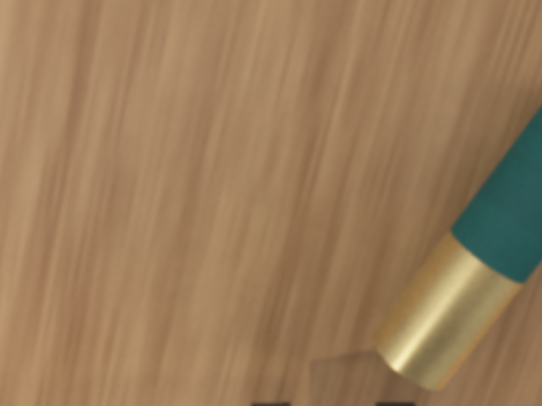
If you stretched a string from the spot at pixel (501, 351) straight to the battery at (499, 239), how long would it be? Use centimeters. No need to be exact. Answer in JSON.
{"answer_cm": 3}

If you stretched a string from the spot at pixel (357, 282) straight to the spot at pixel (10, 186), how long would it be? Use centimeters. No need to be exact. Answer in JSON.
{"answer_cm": 6}

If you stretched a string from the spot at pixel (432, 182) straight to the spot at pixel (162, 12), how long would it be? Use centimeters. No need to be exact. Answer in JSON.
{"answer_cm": 5}

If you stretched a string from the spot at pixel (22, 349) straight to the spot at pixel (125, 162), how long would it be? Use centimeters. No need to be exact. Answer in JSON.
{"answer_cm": 4}

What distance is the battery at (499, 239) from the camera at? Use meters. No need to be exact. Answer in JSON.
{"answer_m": 0.13}

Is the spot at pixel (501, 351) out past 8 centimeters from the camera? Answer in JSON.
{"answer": true}

